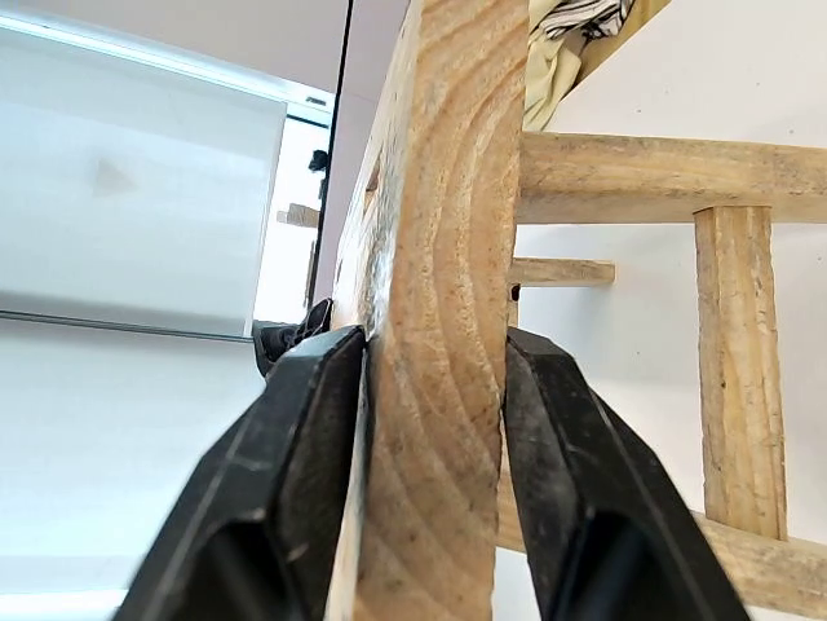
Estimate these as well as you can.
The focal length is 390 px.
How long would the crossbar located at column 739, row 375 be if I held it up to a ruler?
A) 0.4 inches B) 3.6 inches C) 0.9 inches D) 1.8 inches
B) 3.6 inches
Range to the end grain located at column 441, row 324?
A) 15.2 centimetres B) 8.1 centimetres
B) 8.1 centimetres
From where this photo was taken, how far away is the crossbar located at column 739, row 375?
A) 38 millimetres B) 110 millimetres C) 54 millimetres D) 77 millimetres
B) 110 millimetres
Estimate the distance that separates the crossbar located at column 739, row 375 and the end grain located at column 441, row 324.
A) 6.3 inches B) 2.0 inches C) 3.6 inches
C) 3.6 inches
